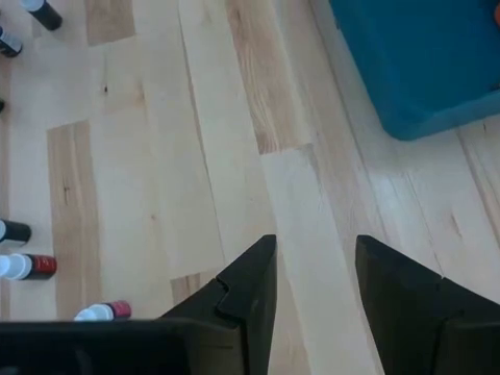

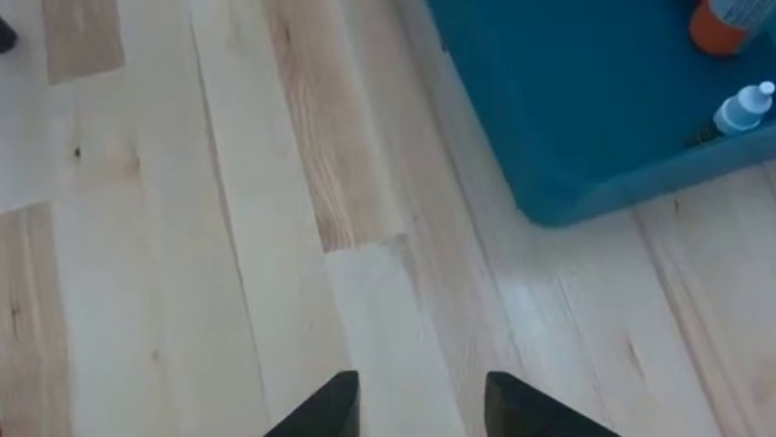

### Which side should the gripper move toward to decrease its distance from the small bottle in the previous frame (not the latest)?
Left.

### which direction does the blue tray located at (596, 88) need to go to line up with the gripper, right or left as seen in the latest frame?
Left.

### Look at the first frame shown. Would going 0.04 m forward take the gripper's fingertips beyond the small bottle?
No.

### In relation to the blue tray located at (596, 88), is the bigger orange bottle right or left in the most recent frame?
Right.

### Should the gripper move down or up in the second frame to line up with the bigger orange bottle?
Up.

